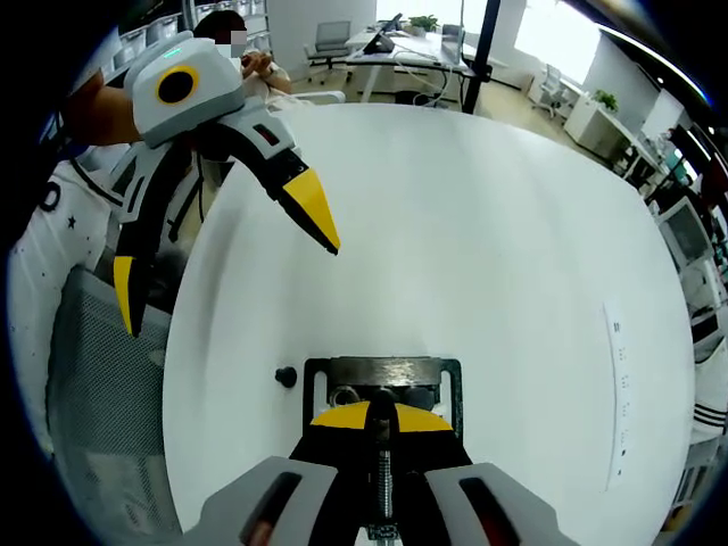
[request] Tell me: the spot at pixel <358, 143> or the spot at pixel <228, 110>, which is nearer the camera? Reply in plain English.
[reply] Out of the spot at pixel <358, 143> and the spot at pixel <228, 110>, closest to the camera is the spot at pixel <228, 110>.
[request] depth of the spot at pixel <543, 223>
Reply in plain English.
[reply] From the viewpoint of this photo, the spot at pixel <543, 223> is 28.5 centimeters away.
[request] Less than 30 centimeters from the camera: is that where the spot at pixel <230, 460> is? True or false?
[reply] true
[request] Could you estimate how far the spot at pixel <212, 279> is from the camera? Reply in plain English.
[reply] In this image, the depth of the spot at pixel <212, 279> is roughly 23.8 centimeters.
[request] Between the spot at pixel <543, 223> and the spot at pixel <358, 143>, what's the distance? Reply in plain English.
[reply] The estimated distance from the spot at pixel <358, 143> to the spot at pixel <543, 223> is 31.0 centimeters.
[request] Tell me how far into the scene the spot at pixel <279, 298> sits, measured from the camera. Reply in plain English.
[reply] Relative to the camera, the spot at pixel <279, 298> sits at a depth of 23.1 centimeters.
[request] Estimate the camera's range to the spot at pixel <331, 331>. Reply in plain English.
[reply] The photo places the spot at pixel <331, 331> at a depth of 21.9 centimeters.
